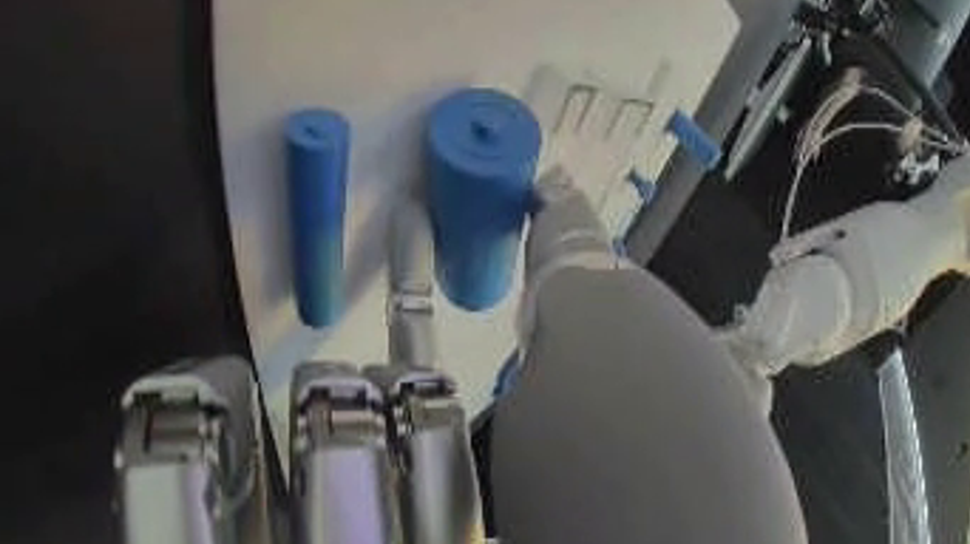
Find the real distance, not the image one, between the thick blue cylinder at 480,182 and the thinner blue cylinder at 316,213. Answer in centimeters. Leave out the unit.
4.4

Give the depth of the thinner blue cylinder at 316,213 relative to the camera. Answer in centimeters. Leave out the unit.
8.1

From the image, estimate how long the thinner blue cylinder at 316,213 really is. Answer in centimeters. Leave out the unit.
4.9

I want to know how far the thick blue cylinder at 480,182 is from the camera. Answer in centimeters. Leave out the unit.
10.2

